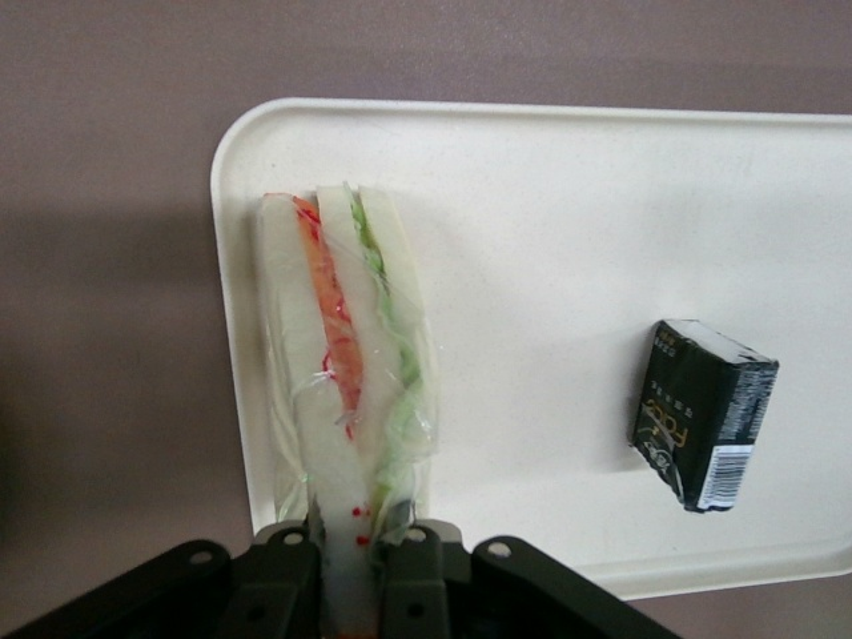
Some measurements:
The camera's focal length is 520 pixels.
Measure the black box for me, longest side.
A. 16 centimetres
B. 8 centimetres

B

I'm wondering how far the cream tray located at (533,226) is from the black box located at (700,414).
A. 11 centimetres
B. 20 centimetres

A

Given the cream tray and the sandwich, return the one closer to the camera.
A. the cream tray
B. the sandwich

B

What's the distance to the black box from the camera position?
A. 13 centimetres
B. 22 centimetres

B

